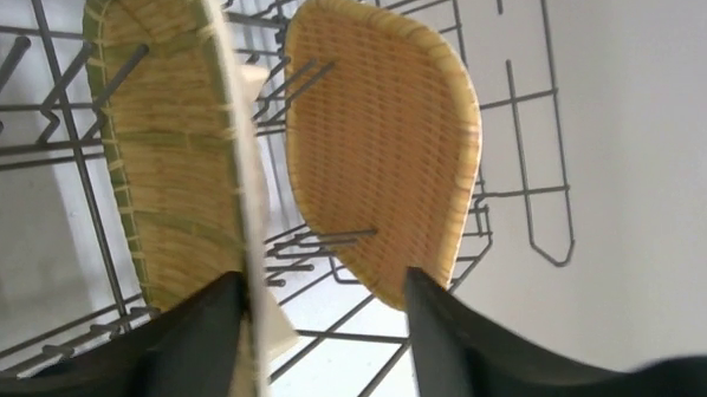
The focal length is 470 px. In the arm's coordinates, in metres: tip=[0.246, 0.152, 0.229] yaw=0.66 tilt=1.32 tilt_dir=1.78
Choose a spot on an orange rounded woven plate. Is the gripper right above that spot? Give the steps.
Orange rounded woven plate: at (383, 134)
Spot straight below the gripper: (14, 294)
Offset right in the picture ≈ 0.144 m
Offset up in the picture ≈ 0.106 m
Picture right, in the arm's axes = (cos(yaw), sin(yaw)) = (cos(0.66), sin(0.66)) = (0.790, 0.613)
Picture up, in the arm's axes = (-sin(yaw), cos(yaw)) = (-0.613, 0.790)
Move = offset right × picture right + offset up × picture up = 0.144 × (0.790, 0.613) + 0.106 × (-0.613, 0.790) = (0.049, 0.172) m
Target = tip + move = (0.246, 0.152) + (0.049, 0.172) = (0.295, 0.324) m
Distance to move = √(0.049² + 0.172²) = 0.179 m
Lined up (within 0.02 m)? 0.179 ≥ 0.02, so no
